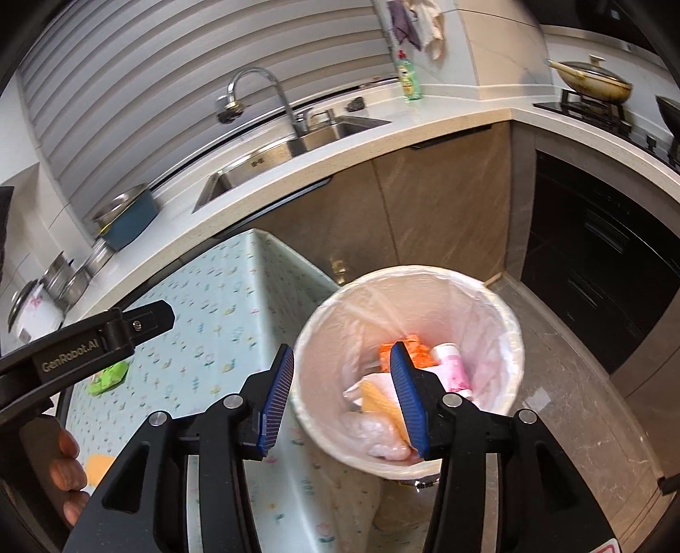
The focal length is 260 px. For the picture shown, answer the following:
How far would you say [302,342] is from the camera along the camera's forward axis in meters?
0.303

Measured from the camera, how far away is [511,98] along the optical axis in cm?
62.9

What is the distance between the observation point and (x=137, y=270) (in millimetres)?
491

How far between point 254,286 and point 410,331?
0.824ft

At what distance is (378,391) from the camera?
320 millimetres

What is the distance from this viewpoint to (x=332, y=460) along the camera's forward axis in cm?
24.0

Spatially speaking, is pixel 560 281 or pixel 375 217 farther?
pixel 560 281

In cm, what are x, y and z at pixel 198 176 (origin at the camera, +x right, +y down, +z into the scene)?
(-58.3, -44.9, 89.4)

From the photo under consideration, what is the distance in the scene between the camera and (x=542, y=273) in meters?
0.802

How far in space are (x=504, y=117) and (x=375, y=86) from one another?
24.85 inches

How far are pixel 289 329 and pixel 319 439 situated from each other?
188 mm

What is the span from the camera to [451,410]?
0.231 feet

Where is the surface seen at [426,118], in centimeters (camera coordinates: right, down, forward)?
(22.1, -43.6, 55.9)

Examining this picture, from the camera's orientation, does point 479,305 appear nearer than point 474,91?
Yes

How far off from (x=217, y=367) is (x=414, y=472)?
0.250 meters

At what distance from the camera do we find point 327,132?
2.820 ft

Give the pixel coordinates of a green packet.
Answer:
(108,378)

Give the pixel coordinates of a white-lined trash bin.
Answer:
(510, 323)

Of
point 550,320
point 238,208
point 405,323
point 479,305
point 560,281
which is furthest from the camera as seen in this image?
point 550,320
